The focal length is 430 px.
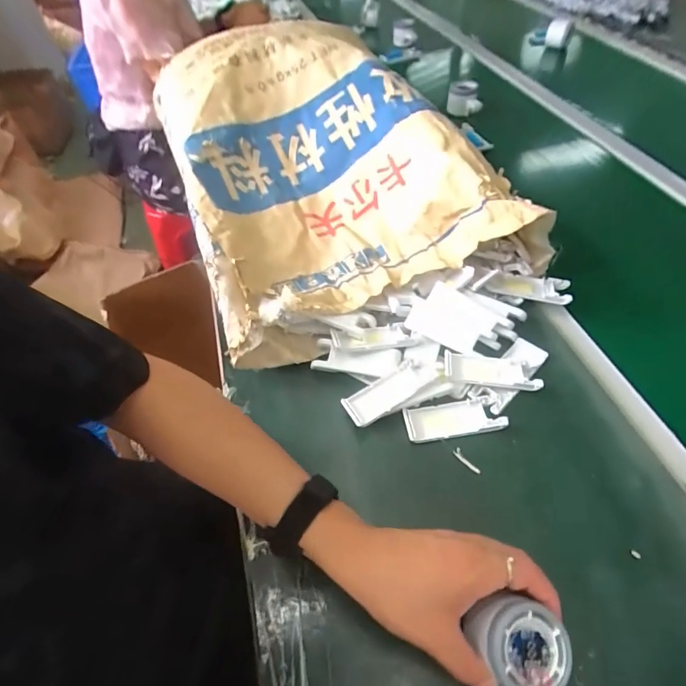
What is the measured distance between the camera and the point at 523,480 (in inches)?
16.93

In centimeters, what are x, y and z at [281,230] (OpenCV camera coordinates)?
(-9.0, -16.5, 62.5)

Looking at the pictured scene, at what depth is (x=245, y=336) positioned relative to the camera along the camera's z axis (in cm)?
49.1

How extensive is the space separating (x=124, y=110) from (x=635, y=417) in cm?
136.0

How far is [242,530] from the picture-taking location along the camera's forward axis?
0.406m

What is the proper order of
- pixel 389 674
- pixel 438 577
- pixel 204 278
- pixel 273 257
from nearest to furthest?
1. pixel 438 577
2. pixel 389 674
3. pixel 273 257
4. pixel 204 278

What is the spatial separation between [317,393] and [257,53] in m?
0.632

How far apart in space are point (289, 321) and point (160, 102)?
65.6 cm

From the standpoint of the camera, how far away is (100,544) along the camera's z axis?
337mm

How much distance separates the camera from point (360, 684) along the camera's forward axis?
12.97 inches

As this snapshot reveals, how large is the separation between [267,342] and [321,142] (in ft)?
1.162

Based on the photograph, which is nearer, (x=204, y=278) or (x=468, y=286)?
(x=468, y=286)

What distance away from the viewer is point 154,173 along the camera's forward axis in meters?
1.229

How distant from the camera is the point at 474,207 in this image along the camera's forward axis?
1.716 feet

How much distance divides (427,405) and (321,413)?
0.120m

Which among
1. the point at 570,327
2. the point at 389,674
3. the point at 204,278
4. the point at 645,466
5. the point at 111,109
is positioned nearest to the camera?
the point at 389,674

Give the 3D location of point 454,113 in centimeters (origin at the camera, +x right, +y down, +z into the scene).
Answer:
(25.4, -52.4, 97.4)

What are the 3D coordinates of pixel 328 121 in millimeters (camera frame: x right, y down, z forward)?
(-22, -344, 664)

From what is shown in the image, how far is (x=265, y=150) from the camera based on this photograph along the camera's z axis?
2.251 ft

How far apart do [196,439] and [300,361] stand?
209 mm

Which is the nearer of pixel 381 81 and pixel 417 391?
pixel 417 391

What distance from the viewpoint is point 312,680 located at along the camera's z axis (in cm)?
33.2
